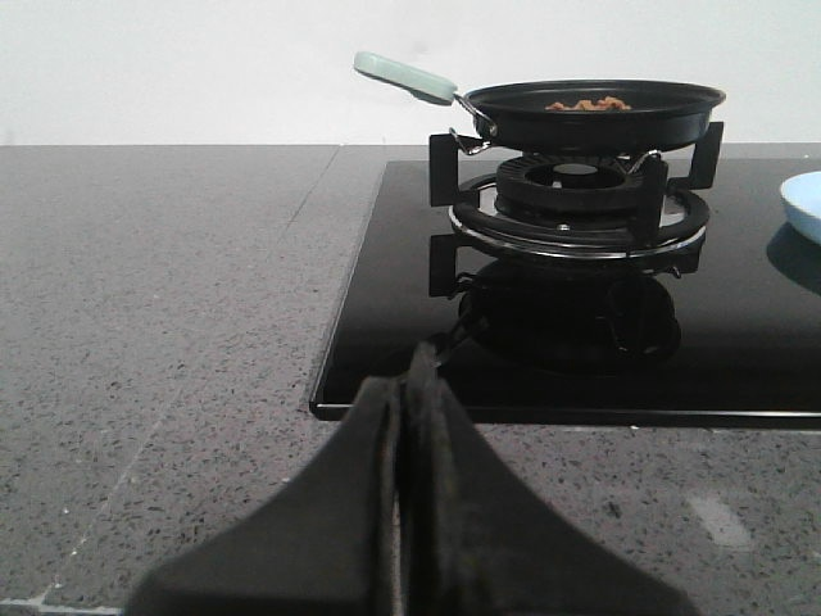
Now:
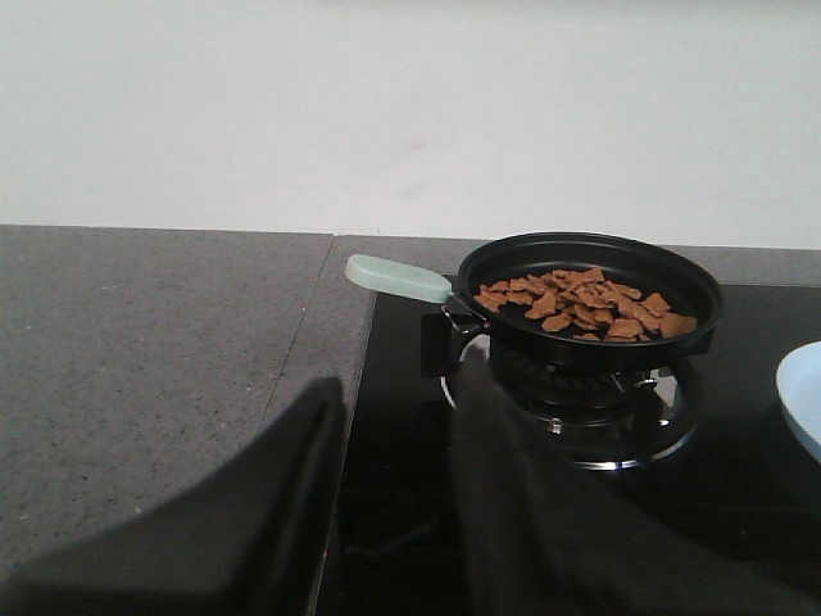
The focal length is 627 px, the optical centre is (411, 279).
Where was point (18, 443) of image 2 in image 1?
[38, 262]
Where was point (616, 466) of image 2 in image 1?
[624, 255]
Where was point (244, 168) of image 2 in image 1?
[252, 78]
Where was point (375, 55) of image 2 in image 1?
out of view
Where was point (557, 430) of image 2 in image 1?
[563, 229]
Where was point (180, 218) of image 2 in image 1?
[190, 134]
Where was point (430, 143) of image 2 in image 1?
[432, 44]
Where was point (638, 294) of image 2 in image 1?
hidden
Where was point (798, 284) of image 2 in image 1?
[800, 160]
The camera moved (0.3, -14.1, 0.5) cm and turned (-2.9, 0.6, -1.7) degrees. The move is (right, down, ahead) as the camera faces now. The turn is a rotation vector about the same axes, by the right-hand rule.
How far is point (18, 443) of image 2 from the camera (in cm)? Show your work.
In image 1: (38, 262)
Lens distortion: small
Without the rotation = (38, 262) rotated by (2.9, -0.6, 1.7) degrees = (29, 219)
Shift in y = 219 − 443 = -224 px
Pixels from centre = 219 − 279 = -60 px
Depth = (focal length × move down − pixels from centre × move ahead) / shift = (627 × (-14.1) − (-60) × 0.5) / (-224) = (-8840.7 − (-30)) / (-224) = -8810.7 / (-224) = 39.3 cm
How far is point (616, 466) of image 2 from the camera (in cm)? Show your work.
In image 1: (624, 255)
Lens distortion: small
Without the rotation = (624, 255) rotated by (2.9, -0.6, 1.7) degrees = (618, 230)
Shift in y = 230 − 466 = -236 px
Pixels from centre = 230 − 279 = -49 px
Depth = (focal length × move down − pixels from centre × move ahead) / shift = (627 × (-14.1) − (-49) × 0.5) / (-236) = (-8840.7 − (-24.5)) / (-236) = -8816.2 / (-236) = 37.4 cm
